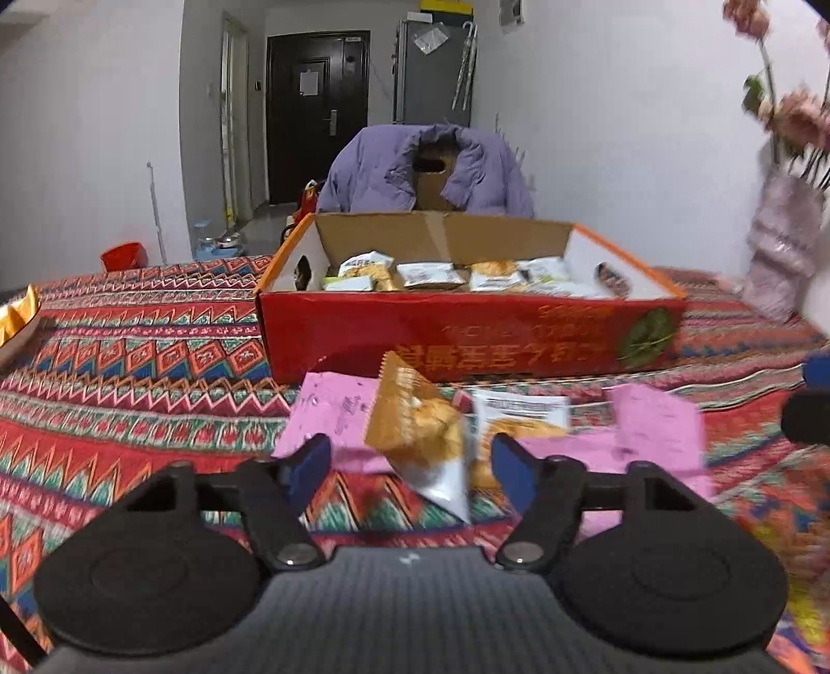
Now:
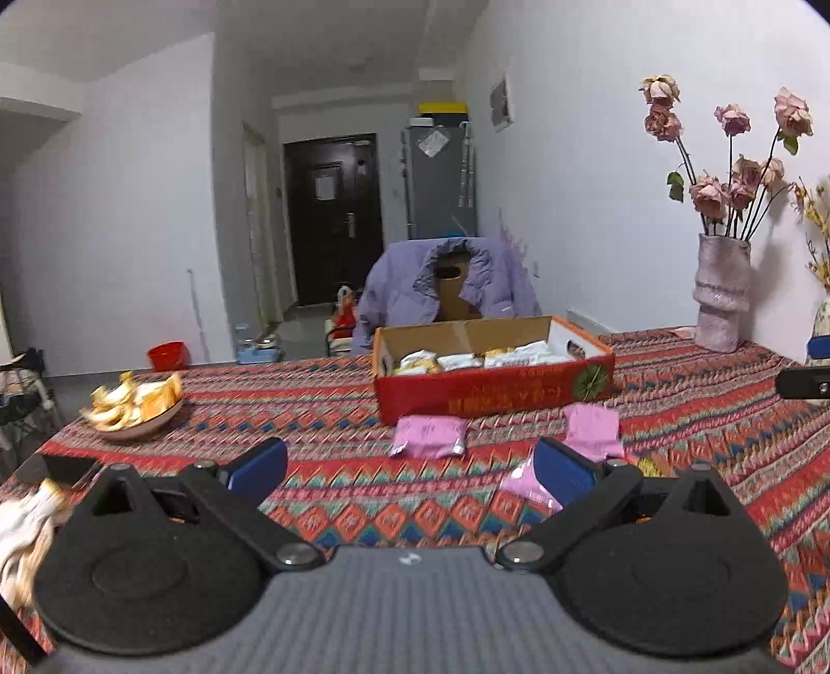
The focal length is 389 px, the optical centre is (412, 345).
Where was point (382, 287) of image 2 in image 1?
[347, 177]
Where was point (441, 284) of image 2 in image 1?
[419, 179]
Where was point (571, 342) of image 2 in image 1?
[604, 267]
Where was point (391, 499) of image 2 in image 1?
hidden
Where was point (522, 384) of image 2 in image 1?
[537, 330]
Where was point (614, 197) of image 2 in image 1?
[641, 110]
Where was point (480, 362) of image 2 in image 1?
[463, 278]
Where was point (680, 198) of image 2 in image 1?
[754, 111]
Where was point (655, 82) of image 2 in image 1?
out of view
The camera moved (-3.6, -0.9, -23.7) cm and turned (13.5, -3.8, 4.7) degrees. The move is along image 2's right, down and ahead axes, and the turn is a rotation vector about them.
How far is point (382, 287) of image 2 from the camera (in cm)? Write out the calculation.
Same point in image 1: (347, 177)
Lens distortion: too large to triangulate
Estimated depth ≈ 137.1 cm
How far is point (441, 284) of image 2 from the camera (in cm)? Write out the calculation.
Same point in image 1: (419, 179)
Lens distortion: too large to triangulate
Estimated depth ≈ 135.3 cm
